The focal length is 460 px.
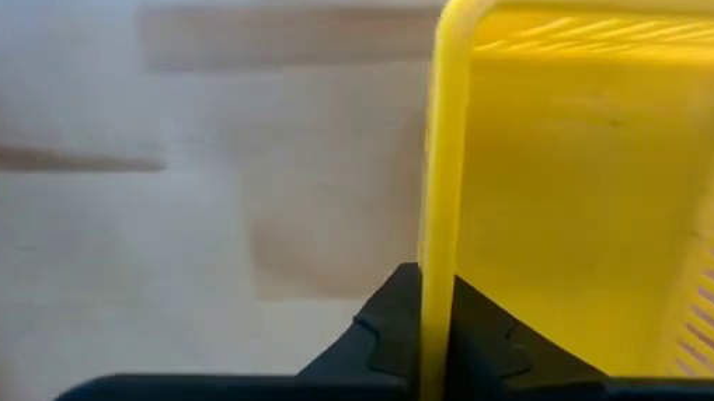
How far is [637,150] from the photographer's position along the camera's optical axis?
0.420 feet

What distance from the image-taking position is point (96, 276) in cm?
15.1

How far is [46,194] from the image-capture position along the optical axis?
0.140 meters

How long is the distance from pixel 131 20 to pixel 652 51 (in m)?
0.138

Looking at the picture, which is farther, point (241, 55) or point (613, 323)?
point (613, 323)

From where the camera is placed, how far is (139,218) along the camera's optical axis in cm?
14.2

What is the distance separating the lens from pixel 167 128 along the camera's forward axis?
0.429ft

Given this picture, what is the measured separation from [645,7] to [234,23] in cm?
9.4

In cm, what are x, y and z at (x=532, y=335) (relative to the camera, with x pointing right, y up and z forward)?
(2.7, -2.1, 6.8)

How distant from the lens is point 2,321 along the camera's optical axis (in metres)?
0.159

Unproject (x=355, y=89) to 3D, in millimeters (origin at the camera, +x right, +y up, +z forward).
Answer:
(0, 30, 124)

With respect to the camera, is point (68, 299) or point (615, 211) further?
point (68, 299)

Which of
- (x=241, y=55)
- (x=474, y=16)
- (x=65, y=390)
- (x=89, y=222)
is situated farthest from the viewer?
(x=65, y=390)

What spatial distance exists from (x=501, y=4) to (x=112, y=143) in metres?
0.115

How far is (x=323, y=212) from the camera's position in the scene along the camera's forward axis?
0.139 meters

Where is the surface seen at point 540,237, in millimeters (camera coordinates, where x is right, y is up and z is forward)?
(57, -12, 138)

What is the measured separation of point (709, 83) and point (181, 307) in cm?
17.5

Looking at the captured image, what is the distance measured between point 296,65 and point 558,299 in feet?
0.359

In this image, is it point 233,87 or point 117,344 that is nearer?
point 233,87

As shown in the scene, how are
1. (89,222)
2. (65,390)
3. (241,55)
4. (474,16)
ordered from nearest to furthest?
(474,16), (241,55), (89,222), (65,390)

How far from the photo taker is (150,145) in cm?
13.3

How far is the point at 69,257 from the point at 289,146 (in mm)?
81

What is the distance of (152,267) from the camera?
0.487ft
